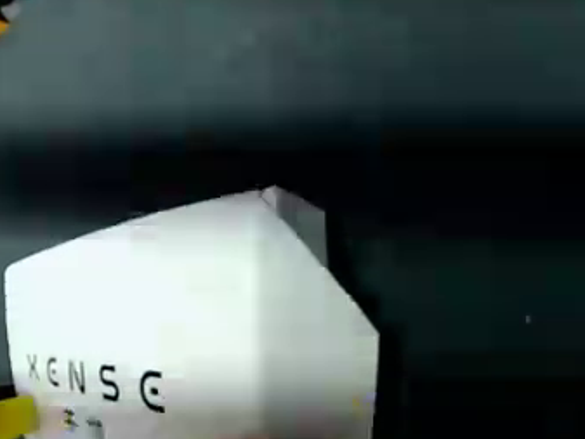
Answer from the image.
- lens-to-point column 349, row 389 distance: 9.9 centimetres
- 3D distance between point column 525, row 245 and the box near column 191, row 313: 11.3 centimetres
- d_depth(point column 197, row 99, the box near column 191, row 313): 7.1 centimetres
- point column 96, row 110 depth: 22.5 centimetres
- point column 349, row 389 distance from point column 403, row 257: 4.9 centimetres
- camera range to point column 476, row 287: 11.0 centimetres
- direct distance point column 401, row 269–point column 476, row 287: 2.7 centimetres
